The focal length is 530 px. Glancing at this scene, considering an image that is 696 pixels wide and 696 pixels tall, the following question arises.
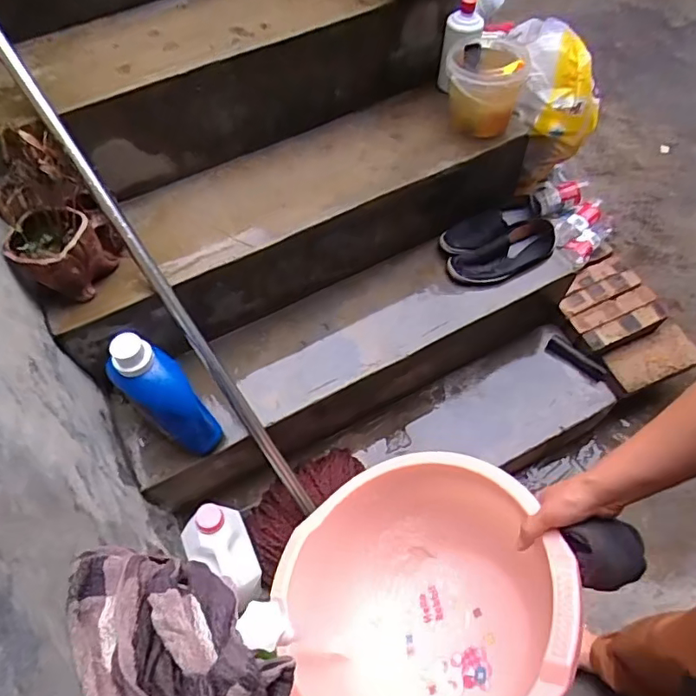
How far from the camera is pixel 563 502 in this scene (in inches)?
21.92

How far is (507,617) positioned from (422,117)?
98.5 cm

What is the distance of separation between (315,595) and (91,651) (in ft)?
0.94

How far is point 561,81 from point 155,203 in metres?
0.89

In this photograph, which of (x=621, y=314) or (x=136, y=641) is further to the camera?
(x=621, y=314)

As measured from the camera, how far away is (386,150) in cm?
110.0

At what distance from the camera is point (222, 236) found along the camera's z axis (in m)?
1.04

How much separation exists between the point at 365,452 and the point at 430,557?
454mm

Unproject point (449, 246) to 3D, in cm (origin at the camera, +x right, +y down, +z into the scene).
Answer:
(23.1, -23.1, 121.2)

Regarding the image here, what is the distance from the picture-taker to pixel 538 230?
3.999 feet

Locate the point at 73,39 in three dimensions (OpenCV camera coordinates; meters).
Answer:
(-0.505, -0.567, 0.980)

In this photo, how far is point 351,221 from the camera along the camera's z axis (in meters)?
1.06

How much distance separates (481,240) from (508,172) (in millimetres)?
160

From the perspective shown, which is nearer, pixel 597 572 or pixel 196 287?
pixel 597 572

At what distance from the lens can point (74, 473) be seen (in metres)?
0.71

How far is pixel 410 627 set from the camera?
727 mm

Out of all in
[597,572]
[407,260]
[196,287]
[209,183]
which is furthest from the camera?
[407,260]

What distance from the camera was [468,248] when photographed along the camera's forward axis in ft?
3.94

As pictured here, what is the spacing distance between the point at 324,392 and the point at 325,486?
19.2 centimetres

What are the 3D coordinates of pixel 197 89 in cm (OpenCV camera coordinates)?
(-28.0, -48.1, 99.4)

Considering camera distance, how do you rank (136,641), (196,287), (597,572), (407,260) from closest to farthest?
(136,641), (597,572), (196,287), (407,260)

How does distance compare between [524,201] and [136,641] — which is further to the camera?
[524,201]

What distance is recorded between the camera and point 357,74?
1124 mm
